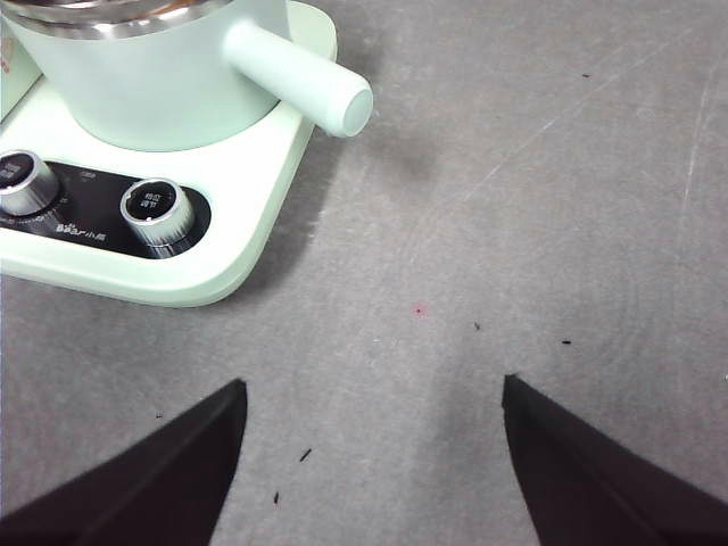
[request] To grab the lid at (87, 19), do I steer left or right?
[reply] The lid at (87, 19)? left.
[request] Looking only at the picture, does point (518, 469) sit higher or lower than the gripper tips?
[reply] In the picture, point (518, 469) appears lower than the gripper tips.
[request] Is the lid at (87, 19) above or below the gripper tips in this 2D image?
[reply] In the 2D image, the lid at (87, 19) is above the gripper tips.
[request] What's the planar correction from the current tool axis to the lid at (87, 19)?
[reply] The gripper should go 13.6 centimeters left and 9.5 centimeters up.
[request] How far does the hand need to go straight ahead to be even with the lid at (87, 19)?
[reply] I'd say 16.7 centimeters.
